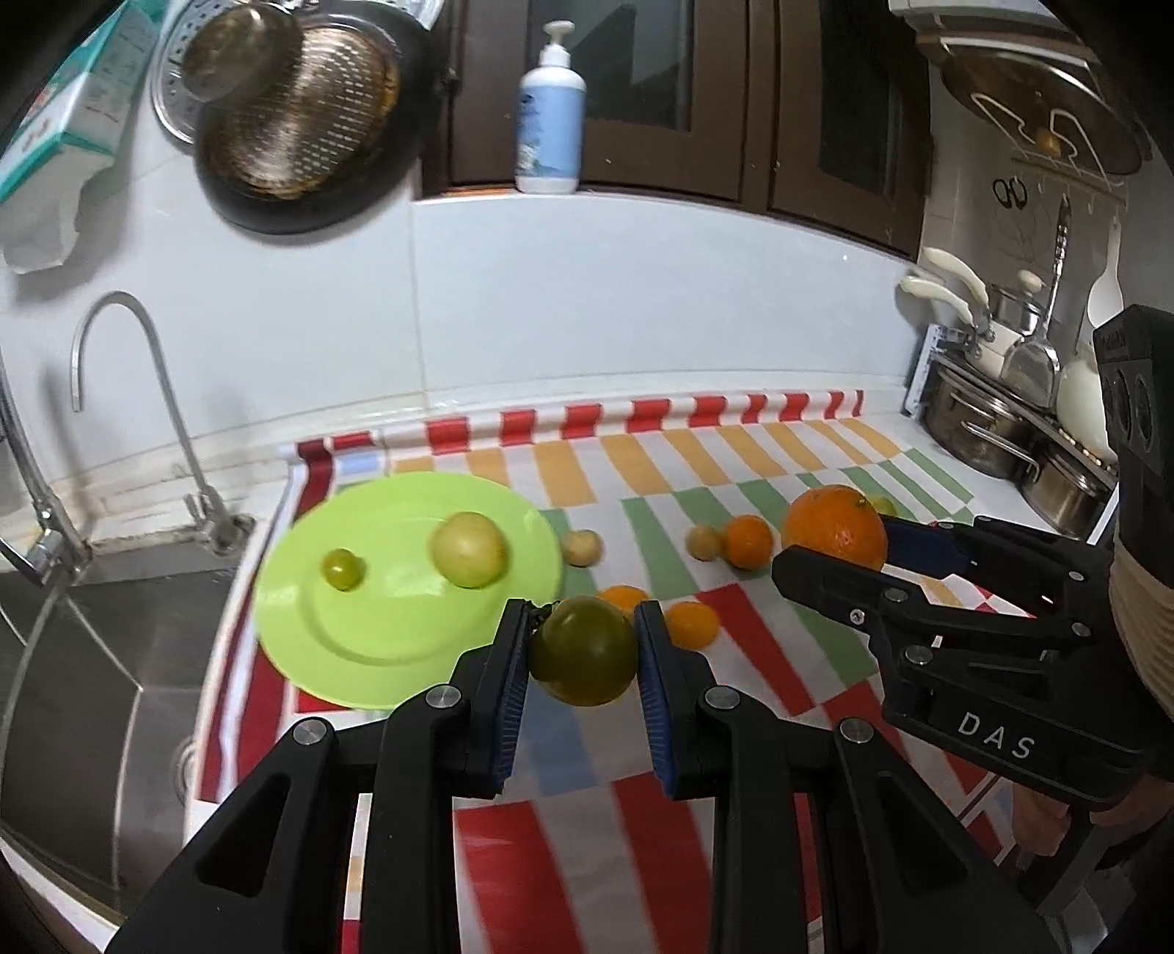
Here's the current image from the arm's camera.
Prompt: Which side of the frame should the arm head for if it wants to touch the small green fruit at pixel <341, 569>: right or left?
Response: left

Prompt: In the camera's view, which way would the small orange at pixel <747, 541> need to slide to line up with the pale yellow-green fruit at pixel <467, 549>: right or left?
Response: left

Prompt: If this photo were printed as a transparency, would the green plate at pixel <381, 638> appear on the right or left when viewed face-down?
Response: right

